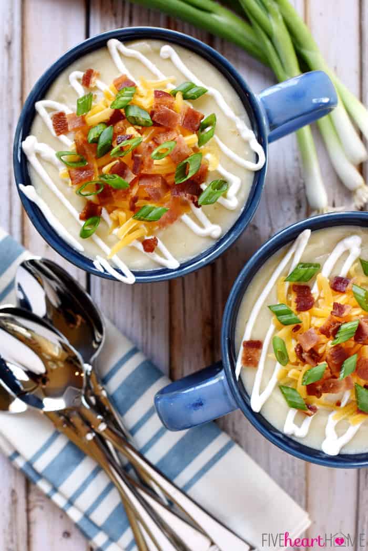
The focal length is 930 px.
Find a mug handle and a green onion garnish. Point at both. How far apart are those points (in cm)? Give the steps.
Mug handle: pixel (195, 399), depth ≈ 43.6 cm
Green onion garnish: pixel (189, 90), depth ≈ 43.6 cm
Offset in the image plane ≈ 14.5 cm
Depth offset = 43.6 − 43.6 = 0.0 cm
Straight-line distance = √(offset in the image plane² + depth offset²) = √(14.5² + 0.0²) = 14.5 cm
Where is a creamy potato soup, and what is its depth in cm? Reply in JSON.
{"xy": [141, 156], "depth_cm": 43.1}
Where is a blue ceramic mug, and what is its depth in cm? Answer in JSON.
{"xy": [258, 108], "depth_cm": 43.8}
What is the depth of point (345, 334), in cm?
42.0
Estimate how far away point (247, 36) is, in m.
0.509
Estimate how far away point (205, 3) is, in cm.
50.6
